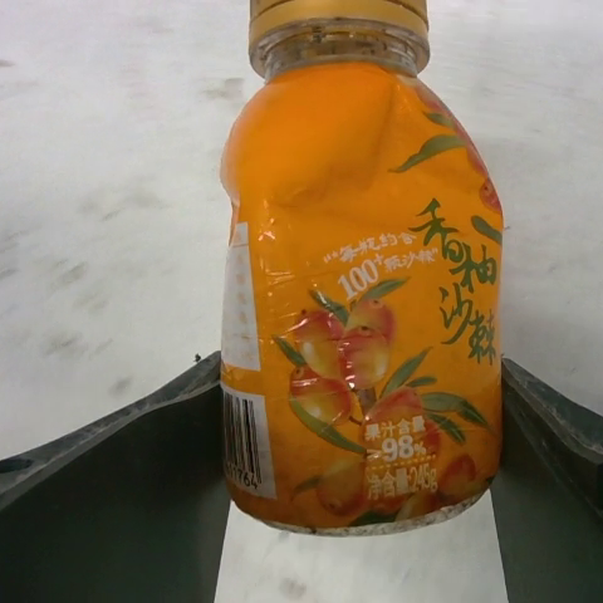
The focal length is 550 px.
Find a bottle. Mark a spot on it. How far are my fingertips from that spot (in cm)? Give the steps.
Where the fingertips would meet: pixel (361, 367), depth ≈ 14.9 cm
Bottle: pixel (363, 358), depth ≈ 9.6 cm
Ahead = object depth − fingertip depth = 9.6 − 14.9 = -5.3 cm
Right of the fingertips ≈ 0.1 cm
Down from the fingertips ≈ -0.8 cm
Total distance = √(ahead² + right² + down²) = √((-5.3)² + 0.1² + (-0.8)²) = 5.4 cm
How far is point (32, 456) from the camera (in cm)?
7.9
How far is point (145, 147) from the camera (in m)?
0.242
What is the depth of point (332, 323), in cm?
9.6
